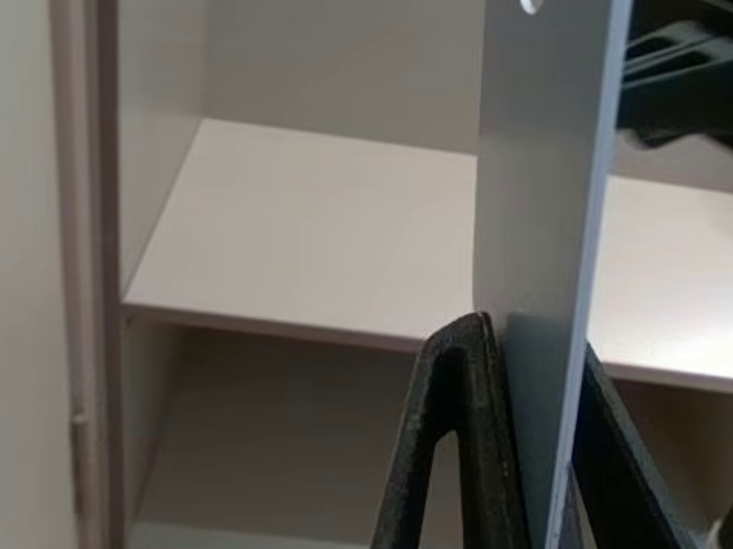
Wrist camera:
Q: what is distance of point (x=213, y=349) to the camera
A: Around 144.4 cm
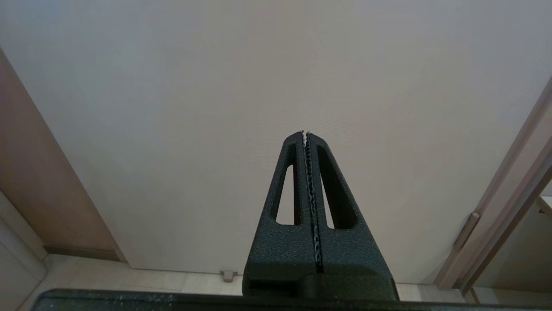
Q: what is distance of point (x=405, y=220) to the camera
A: Around 63.4 cm
